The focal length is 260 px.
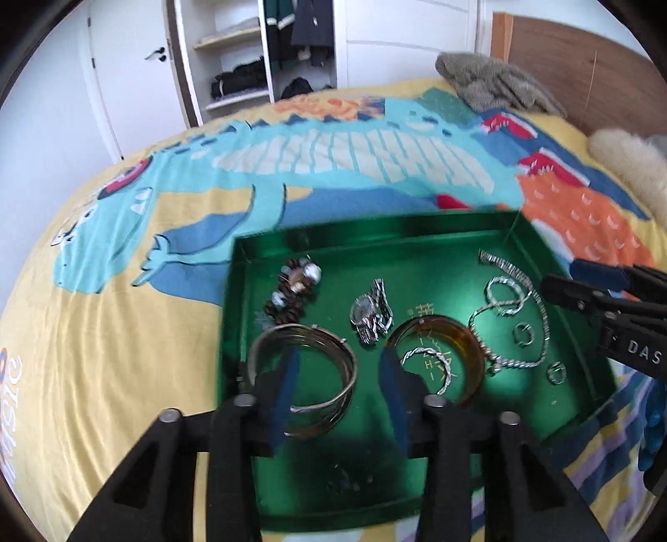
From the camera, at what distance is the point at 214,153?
16.08 inches

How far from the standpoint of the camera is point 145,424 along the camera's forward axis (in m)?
0.14

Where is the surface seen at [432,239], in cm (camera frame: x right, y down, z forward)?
(9.2, -4.4, 23.9)

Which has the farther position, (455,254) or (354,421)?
(455,254)

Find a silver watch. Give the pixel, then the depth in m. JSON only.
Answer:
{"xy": [371, 313], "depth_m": 0.178}

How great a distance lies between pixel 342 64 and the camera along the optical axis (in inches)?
34.36

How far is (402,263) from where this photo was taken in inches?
8.80

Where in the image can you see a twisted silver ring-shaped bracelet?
(429, 364)

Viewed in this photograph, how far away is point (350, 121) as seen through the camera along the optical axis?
46.5 centimetres

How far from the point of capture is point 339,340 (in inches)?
6.70

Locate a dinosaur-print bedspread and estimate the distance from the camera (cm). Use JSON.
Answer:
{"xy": [324, 159], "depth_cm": 33.6}

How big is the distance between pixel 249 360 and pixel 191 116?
183.9 centimetres

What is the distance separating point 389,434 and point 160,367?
184 mm

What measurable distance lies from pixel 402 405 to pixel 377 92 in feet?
3.02

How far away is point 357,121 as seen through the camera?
1.515ft

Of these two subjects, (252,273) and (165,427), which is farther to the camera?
(252,273)

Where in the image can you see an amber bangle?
(467, 345)

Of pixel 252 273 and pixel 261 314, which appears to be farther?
pixel 252 273

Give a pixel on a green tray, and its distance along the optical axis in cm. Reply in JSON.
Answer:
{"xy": [417, 246], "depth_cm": 23.4}

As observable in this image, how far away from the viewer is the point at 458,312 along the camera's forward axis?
0.627 ft

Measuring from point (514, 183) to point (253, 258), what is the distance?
38.0 centimetres

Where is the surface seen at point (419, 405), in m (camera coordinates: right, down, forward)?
(0.027, 0.040, 0.076)

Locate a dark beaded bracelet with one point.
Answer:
(294,294)
